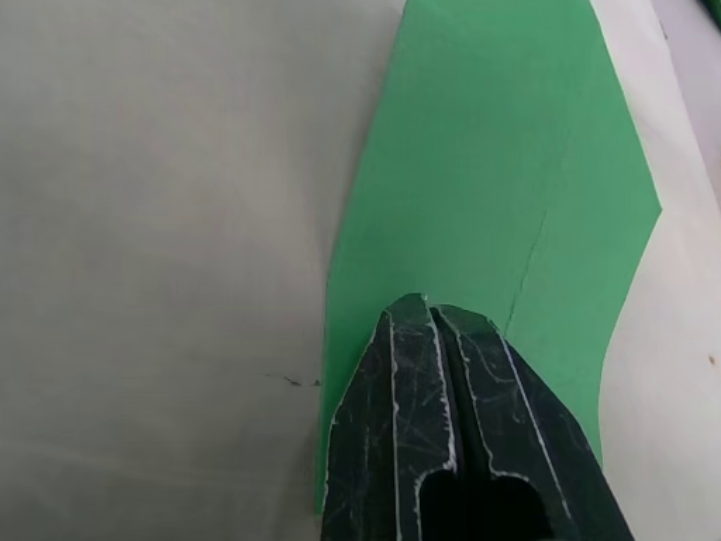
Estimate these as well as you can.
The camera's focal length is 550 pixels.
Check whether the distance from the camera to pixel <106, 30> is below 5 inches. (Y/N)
Y
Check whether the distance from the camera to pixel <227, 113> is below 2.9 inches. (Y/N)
N
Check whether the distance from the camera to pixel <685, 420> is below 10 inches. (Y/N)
Y
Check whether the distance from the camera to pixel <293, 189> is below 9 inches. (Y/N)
Y
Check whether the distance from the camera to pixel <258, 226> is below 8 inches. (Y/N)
Y
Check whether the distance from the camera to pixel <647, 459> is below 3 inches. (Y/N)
N
